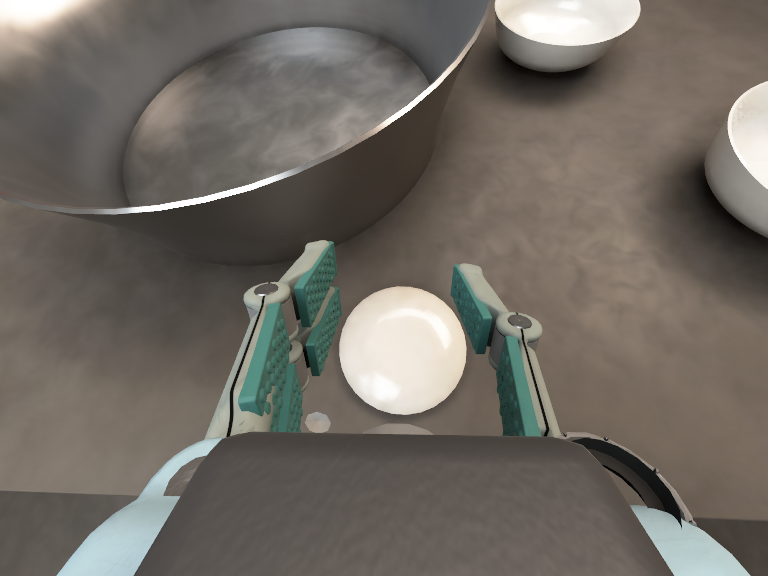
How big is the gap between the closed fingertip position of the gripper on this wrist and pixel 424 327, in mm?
108

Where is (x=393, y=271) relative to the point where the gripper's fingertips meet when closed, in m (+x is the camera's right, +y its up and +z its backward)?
(0.004, 0.020, -0.141)

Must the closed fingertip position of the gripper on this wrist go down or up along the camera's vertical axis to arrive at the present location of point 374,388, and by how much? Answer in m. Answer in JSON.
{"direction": "down", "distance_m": 0.077}

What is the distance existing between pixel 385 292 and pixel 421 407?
101 mm

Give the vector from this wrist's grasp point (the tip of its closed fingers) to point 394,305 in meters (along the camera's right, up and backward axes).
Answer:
(0.004, -0.012, -0.111)

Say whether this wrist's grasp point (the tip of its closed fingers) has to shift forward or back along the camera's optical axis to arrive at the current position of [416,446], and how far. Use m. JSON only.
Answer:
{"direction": "back", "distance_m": 0.112}

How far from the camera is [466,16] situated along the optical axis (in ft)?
0.817

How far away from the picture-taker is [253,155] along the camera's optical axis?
1.116ft

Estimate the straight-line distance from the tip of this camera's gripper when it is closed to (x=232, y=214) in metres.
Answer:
0.127

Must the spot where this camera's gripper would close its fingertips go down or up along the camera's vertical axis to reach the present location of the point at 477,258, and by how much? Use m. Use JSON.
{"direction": "up", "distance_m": 0.033}

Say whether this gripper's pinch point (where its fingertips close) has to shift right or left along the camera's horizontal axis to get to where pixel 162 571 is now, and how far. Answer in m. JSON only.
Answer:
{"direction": "left", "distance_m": 0.017}

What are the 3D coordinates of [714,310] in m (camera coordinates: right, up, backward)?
(0.283, -0.019, -0.236)

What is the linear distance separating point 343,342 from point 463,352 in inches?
4.03

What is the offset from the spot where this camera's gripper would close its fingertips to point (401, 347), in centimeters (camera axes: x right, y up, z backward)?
(0.9, -4.6, -9.5)

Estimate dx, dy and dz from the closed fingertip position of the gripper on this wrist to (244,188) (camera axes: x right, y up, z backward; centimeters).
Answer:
(-8.4, 6.0, -2.3)

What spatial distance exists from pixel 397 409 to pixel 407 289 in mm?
102

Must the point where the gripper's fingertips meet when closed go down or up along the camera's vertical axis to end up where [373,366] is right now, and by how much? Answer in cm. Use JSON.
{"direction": "down", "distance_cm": 6.1}

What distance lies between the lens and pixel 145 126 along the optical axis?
1.239ft

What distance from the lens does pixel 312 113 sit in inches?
14.15

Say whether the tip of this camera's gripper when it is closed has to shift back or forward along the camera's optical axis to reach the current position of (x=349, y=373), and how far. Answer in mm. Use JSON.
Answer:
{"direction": "forward", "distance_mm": 97}
